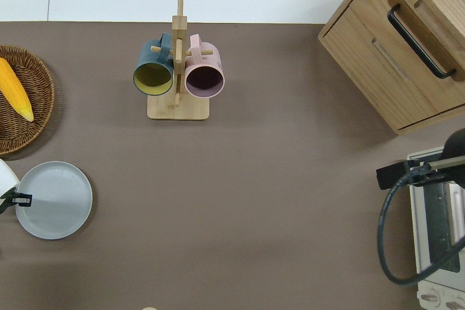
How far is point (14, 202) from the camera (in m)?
0.730
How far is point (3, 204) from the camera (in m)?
0.692
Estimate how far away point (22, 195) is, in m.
0.757
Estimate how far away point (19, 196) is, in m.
0.787
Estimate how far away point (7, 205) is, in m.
0.708
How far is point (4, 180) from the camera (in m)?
0.638
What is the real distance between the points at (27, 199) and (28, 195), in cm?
0.9
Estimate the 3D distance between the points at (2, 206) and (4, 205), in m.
0.008
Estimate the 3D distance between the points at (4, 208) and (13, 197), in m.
0.033
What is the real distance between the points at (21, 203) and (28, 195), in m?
0.024
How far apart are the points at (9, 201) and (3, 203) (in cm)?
1.9
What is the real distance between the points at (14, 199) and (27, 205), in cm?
2.9
